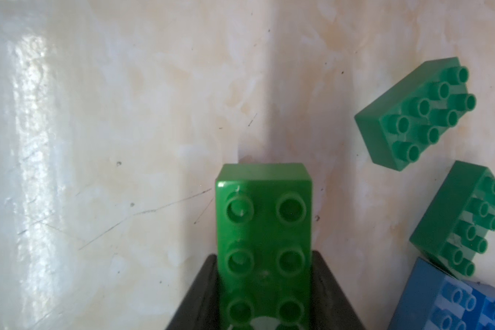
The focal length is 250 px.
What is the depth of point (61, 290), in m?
0.099
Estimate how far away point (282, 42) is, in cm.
12.3
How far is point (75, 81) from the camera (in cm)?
9.5
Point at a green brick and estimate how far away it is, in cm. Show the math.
Pixel: (404, 122)
Endpoints: (368, 151), (468, 74)
Size in the image = sqrt((468 - 368)**2 + (151 - 74)**2) = 126 px
Actual size ~ 6.8 cm
Distance from the camera = focal length * actual size / size in the image = 250 * 6.8 / 126 = 13.5 cm
